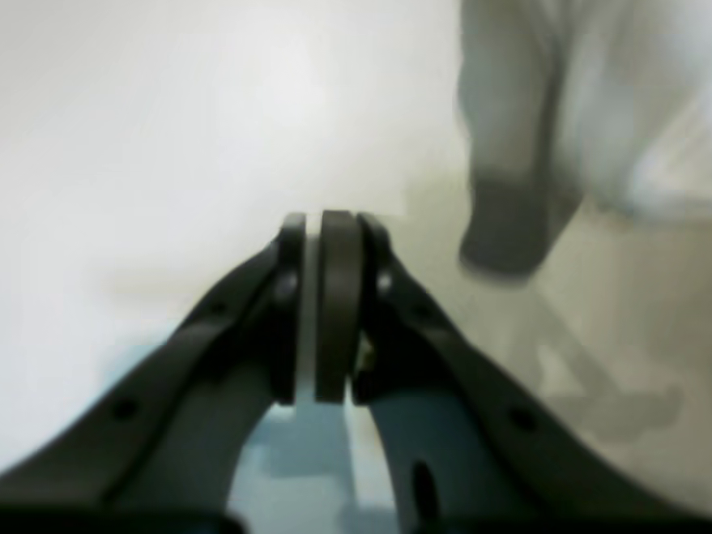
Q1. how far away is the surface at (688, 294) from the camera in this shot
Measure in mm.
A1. 163 millimeters

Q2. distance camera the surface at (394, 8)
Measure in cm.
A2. 12.6 centimeters

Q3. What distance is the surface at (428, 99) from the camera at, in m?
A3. 0.132 meters

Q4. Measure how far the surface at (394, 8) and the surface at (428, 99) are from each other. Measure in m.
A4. 0.026 meters

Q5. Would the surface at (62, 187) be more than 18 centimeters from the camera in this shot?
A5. no

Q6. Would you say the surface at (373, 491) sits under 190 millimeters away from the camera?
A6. yes

